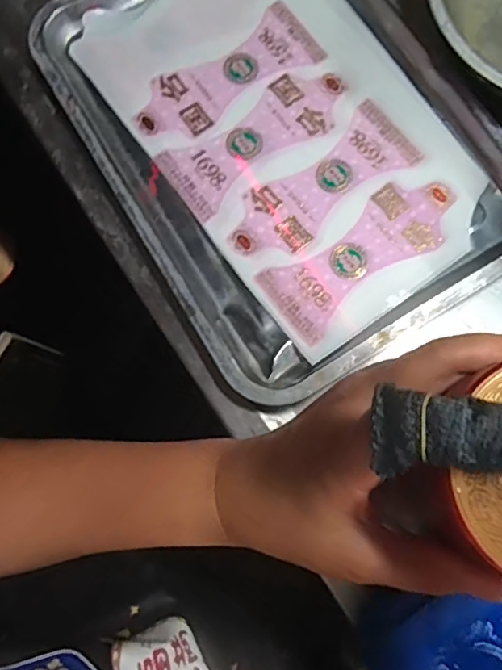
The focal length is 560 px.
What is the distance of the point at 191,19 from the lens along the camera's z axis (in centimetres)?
42.7

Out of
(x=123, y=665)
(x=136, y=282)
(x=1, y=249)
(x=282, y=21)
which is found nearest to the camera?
(x=123, y=665)

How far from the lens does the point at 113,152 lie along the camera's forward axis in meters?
0.394

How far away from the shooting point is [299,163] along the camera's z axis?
401mm

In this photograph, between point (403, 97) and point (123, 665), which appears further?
point (403, 97)

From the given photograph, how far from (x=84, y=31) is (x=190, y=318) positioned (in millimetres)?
245

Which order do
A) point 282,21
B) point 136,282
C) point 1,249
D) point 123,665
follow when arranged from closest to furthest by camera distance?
1. point 123,665
2. point 136,282
3. point 282,21
4. point 1,249

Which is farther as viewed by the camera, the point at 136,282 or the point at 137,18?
the point at 137,18

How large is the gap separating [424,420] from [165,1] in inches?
15.78

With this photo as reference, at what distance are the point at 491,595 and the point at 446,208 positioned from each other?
26.0 cm

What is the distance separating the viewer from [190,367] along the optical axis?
0.373 meters

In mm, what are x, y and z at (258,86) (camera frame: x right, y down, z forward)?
(6, -187, 414)

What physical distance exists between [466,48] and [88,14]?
278mm

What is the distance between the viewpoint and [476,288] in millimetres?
358

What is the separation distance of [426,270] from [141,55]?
26.8 centimetres

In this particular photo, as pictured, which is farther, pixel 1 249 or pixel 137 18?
pixel 1 249

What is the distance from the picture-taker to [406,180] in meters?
0.393

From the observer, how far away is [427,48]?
0.401 meters

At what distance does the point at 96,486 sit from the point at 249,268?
0.173m

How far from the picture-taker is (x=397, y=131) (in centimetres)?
40.1

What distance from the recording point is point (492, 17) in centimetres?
41.1

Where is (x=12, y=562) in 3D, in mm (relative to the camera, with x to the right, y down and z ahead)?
(-119, 113, 290)

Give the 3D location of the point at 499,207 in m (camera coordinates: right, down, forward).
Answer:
(0.177, -0.091, 0.385)
